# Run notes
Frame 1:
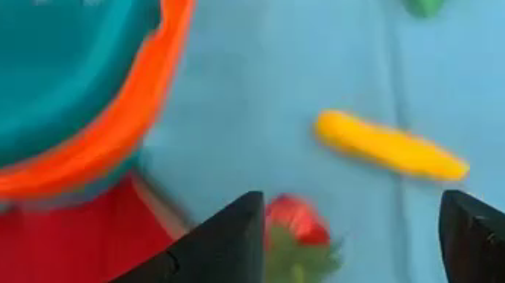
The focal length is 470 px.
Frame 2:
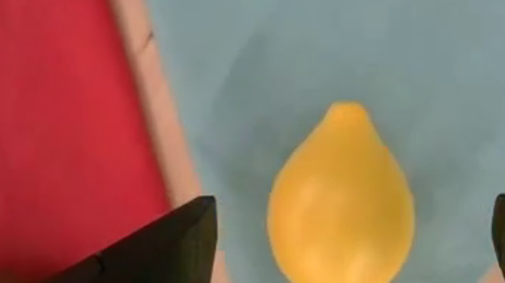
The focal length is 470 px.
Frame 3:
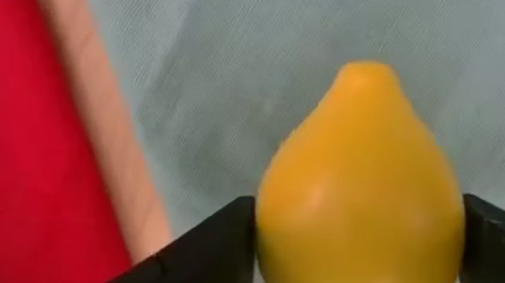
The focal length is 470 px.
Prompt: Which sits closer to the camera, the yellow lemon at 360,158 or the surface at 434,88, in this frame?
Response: The yellow lemon at 360,158

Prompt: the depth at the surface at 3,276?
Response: 13 cm

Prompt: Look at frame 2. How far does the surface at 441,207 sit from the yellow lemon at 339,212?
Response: 5 cm

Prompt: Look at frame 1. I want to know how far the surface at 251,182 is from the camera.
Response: 20 cm

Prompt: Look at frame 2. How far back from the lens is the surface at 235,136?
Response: 16 cm

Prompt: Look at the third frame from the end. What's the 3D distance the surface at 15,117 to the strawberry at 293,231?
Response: 10 cm

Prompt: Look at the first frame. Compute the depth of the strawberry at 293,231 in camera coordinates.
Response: 17 cm

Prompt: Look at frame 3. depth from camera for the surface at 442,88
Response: 11 cm

